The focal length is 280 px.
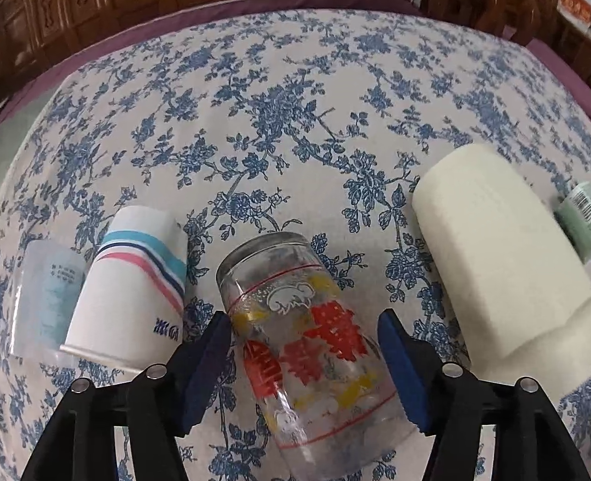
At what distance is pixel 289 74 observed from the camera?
0.856ft

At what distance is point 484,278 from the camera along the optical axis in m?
0.11

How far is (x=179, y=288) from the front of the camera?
0.473ft

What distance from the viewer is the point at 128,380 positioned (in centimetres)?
14.4

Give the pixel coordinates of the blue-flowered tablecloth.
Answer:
(289,83)

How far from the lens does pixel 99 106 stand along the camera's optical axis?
0.27m

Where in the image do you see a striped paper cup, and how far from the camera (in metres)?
[130, 288], 0.114 metres

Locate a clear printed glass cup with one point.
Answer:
(307, 345)

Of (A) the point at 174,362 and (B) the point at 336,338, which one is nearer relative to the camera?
(A) the point at 174,362

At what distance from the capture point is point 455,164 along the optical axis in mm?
128

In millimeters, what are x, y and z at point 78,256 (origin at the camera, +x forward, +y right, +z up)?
(157, -155, -11)

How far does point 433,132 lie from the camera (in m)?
0.22

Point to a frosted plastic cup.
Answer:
(43, 293)

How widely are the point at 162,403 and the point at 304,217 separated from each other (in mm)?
145

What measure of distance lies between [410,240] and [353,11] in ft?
1.38

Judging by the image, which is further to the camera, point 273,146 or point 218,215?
point 273,146

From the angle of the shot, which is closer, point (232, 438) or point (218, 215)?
point (232, 438)

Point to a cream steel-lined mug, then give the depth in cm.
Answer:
[503, 271], 9.9 cm

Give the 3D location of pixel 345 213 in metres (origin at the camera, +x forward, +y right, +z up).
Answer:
(0.187, 0.034, 0.018)

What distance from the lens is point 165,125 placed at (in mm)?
237

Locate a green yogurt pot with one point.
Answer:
(588, 215)

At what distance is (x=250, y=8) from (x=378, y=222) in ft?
2.81

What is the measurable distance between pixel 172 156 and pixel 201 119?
0.155 feet
